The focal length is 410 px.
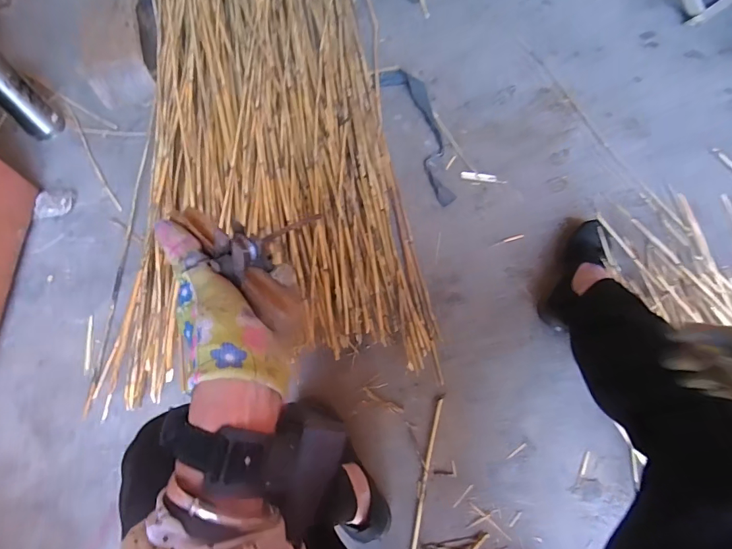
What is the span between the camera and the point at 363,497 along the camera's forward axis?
1.914ft

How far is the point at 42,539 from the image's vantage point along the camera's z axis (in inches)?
27.42

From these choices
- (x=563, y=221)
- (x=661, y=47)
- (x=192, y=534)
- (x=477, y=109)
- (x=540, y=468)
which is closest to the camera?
(x=192, y=534)

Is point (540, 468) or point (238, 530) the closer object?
point (238, 530)

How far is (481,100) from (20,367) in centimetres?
113.4

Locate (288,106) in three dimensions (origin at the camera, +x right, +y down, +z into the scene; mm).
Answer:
(-172, -374, 926)

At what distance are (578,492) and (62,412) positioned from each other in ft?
3.01

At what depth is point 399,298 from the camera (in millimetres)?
786

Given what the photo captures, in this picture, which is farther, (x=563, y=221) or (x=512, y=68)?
(x=512, y=68)

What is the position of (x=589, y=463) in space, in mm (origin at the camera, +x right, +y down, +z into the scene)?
(378, 319, 693)

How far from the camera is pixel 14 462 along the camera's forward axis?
2.377 ft

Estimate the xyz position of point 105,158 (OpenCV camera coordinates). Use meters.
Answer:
(-0.613, -0.273, 0.983)

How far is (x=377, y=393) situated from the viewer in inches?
28.99

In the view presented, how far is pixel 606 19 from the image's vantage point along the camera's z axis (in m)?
1.14

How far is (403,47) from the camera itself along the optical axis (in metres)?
1.12

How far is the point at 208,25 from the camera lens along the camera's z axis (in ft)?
3.28

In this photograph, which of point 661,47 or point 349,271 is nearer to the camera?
point 349,271

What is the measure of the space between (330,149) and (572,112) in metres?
0.62

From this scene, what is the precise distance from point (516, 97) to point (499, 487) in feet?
2.88

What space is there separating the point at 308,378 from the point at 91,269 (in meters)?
0.54

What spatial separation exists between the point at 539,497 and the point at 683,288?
0.44 meters

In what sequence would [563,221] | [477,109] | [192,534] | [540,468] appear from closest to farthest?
[192,534]
[540,468]
[563,221]
[477,109]

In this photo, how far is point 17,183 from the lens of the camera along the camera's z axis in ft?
2.71
